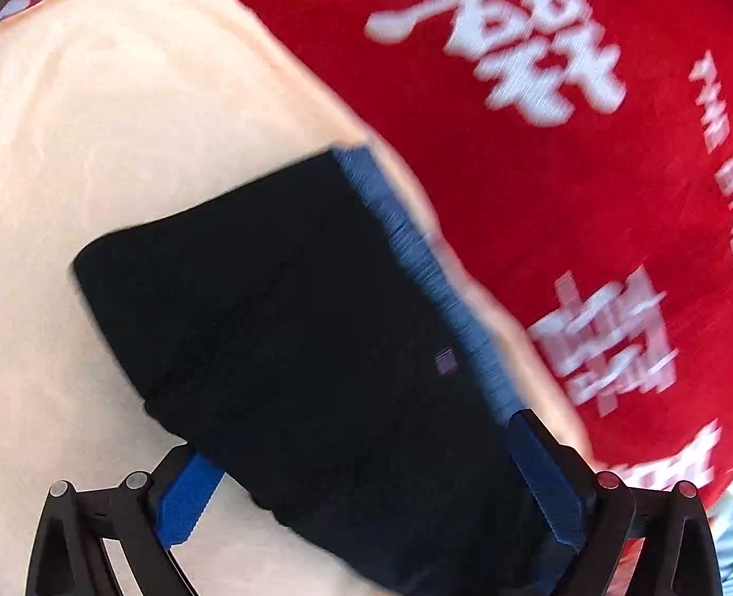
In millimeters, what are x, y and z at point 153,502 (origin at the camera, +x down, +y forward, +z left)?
(47, 53, 51)

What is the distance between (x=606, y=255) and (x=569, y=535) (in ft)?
0.73

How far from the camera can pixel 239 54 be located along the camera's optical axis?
0.16 metres

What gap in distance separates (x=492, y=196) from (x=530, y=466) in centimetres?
17.2

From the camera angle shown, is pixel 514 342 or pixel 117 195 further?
pixel 514 342

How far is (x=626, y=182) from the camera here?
0.16 metres

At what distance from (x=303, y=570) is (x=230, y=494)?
6.2cm

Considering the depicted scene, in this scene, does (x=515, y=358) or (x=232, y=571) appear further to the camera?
(x=515, y=358)

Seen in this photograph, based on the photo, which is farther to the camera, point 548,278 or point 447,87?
point 548,278

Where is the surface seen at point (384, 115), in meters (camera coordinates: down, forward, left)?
(-0.115, 0.181, -0.011)

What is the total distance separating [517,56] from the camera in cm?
13.6

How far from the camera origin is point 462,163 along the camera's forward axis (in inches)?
7.48

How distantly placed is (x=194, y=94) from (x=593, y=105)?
0.24 meters

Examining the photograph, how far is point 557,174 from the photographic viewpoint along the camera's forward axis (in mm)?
176

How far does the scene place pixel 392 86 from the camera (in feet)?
0.55

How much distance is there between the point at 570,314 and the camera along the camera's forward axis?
23.7cm

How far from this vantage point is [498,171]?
18.7cm
